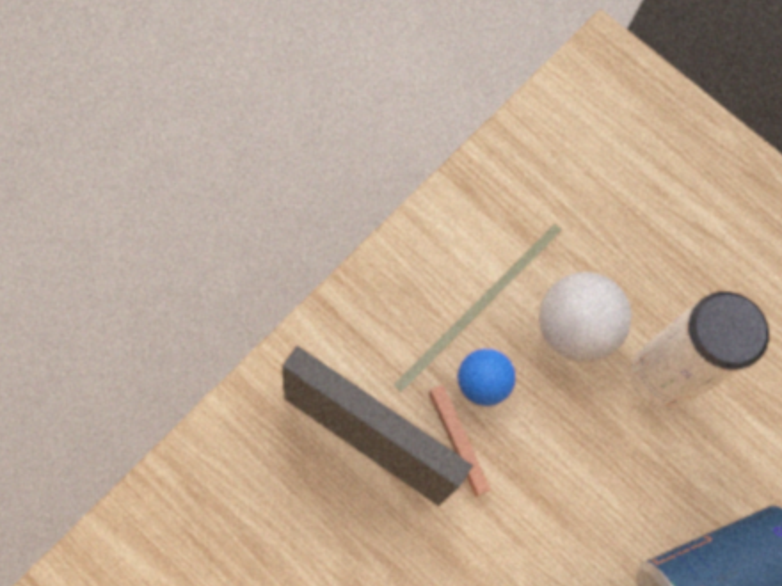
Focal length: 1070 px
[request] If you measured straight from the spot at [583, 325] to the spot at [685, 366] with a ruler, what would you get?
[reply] 3.1 inches.
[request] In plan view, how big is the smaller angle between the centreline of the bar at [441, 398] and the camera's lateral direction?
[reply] 66 degrees.
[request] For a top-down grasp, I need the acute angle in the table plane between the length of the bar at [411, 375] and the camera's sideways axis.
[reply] 46 degrees.
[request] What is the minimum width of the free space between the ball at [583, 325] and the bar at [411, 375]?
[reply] 1.3 inches.
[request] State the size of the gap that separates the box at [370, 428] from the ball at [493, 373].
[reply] 2.2 inches.
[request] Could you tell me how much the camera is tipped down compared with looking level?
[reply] 72 degrees.
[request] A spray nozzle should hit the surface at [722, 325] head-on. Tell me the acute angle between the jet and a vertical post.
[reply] 0 degrees.
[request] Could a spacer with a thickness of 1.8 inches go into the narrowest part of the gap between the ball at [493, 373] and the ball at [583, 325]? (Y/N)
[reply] N.
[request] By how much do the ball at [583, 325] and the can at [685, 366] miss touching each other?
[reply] 0.6 inches.
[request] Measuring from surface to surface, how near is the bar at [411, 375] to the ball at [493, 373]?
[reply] 0.8 inches.
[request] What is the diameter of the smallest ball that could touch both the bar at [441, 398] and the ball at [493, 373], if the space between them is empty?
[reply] 0.4 inches.
